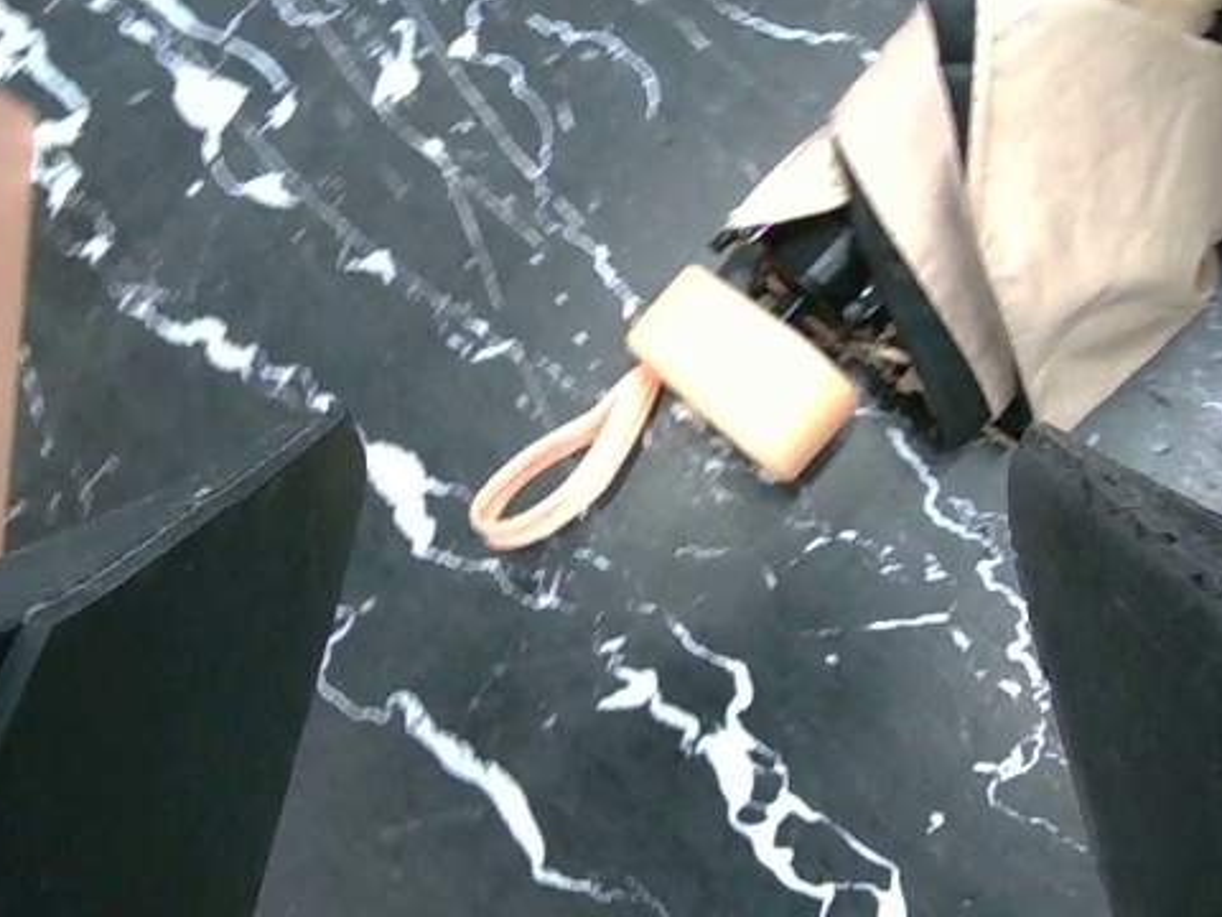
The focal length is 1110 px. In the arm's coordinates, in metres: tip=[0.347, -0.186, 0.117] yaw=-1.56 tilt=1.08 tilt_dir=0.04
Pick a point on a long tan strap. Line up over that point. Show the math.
Long tan strap: at (604, 431)
Spot straight below the gripper: (709, 485)
Gap right in the picture ≈ -0.023 m
Gap up in the picture ≈ 0.012 m
Picture right, in the arm's axes = (cos(yaw), sin(yaw)) = (cos(-1.56), sin(-1.56)) = (0.011, -1.000)
Picture up, in the arm's axes = (-sin(yaw), cos(yaw)) = (1.000, 0.011)
Move = gap right · picture right + gap up · picture up = -0.023 · (0.011, -1.000) + 0.012 · (1.000, 0.011) = (0.012, 0.023) m
New position = tip + move = (0.347, -0.186) + (0.012, 0.023) = (0.359, -0.163) m
Distance to move = √(0.012² + 0.023²) = 0.026 m
Lined up before moving (within 0.02 m)? 0.026 ≥ 0.02, so no
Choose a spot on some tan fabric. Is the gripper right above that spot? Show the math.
Tan fabric: at (1129, 159)
Spot straight below the gripper: (709, 485)
Gap right in the picture ≈ 0.073 m
Gap up in the picture ≈ 0.050 m
Picture right, in the arm's axes = (cos(yaw), sin(yaw)) = (cos(-1.56), sin(-1.56)) = (0.011, -1.000)
Picture up, in the arm's axes = (-sin(yaw), cos(yaw)) = (1.000, 0.011)
Move = gap right · picture right + gap up · picture up = 0.073 · (0.011, -1.000) + 0.050 · (1.000, 0.011) = (0.051, -0.072) m
New position = tip + move = (0.347, -0.186) + (0.051, -0.072) = (0.398, -0.258) m
Distance to move = √(0.051² + (-0.072)²) = 0.088 m
Lined up (within 0.02 m)? 0.088 ≥ 0.02, so no
